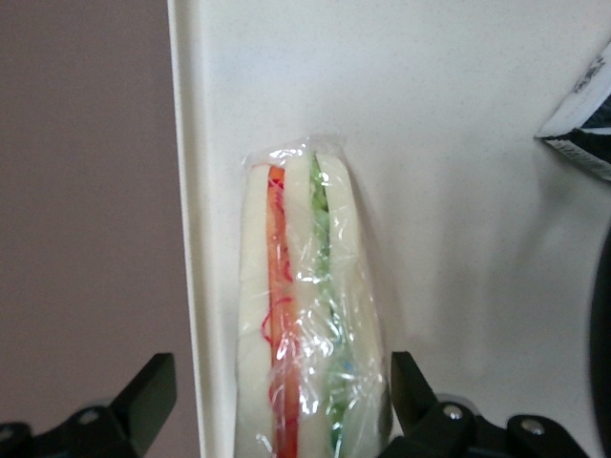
distance from the spot at (81, 147) to the spot at (540, 98)?
Options: 227 millimetres | 26 millimetres | 54 millimetres | 110 millimetres
Answer:
227 millimetres
distance from the spot at (25, 52) to the spot at (479, 356)?
Options: 143 millimetres | 281 millimetres
Answer:
281 millimetres
distance from the spot at (162, 84) to the spot at (183, 157)?
Options: 87 millimetres | 40 millimetres
Answer:
40 millimetres
What's the range from the camera to the spot at (540, 98)?
Options: 536 millimetres | 83 millimetres | 154 millimetres | 287 millimetres
Answer:
154 millimetres
If I'm looking through this camera, how far away is the spot at (183, 157)?
Options: 180 millimetres | 342 millimetres
Answer:
180 millimetres
Find the depth of the spot at (480, 143).
Options: 94 millimetres | 161 millimetres
Answer:
161 millimetres
Compute the depth of the spot at (25, 52) in camera coordinates.
Options: 488 millimetres | 307 millimetres | 193 millimetres
Answer:
193 millimetres
What's the range from the camera to the spot at (81, 147)?
Options: 121 millimetres | 199 millimetres | 325 millimetres
Answer:
199 millimetres
